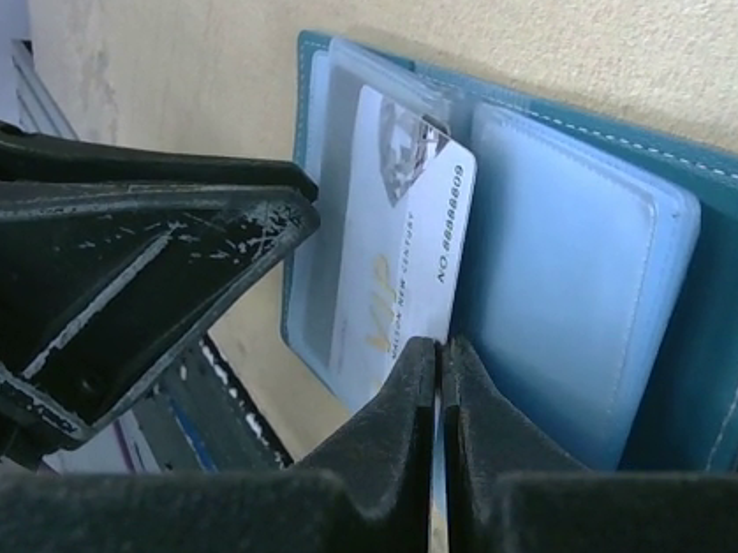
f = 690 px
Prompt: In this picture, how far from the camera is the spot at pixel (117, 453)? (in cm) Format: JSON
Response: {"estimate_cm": 52.3}

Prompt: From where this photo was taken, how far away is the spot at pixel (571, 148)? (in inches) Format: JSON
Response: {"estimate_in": 4.5}

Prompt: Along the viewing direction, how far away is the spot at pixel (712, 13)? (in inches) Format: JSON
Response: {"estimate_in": 4.0}

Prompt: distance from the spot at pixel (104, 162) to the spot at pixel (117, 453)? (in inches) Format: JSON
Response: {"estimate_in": 15.3}

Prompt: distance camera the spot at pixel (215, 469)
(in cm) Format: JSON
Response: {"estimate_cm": 35.0}

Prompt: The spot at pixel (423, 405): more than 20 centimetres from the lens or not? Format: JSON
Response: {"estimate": false}

